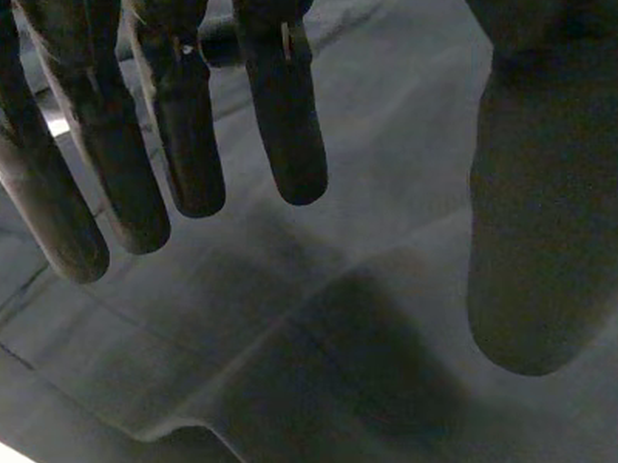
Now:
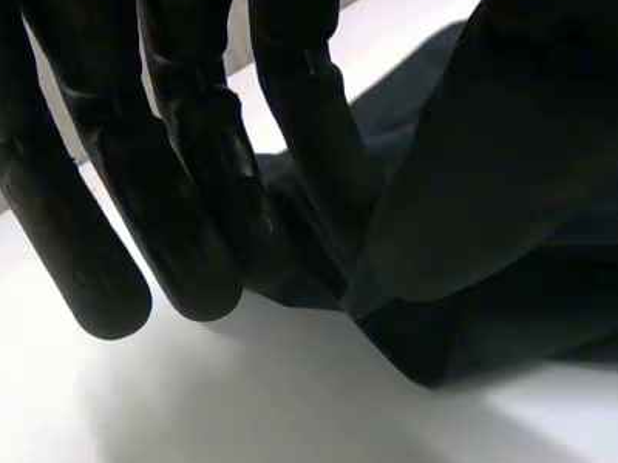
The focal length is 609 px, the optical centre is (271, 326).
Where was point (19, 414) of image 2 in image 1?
out of view
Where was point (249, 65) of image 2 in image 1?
out of view
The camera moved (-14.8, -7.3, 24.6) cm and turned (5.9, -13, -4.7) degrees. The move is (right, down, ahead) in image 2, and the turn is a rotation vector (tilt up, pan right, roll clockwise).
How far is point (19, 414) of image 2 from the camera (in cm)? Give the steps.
In image 1: out of view, so can't triangulate
Depth ≈ 23.6 cm
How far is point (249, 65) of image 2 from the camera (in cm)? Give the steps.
In image 1: out of view, so can't triangulate
Depth ≈ 52.9 cm
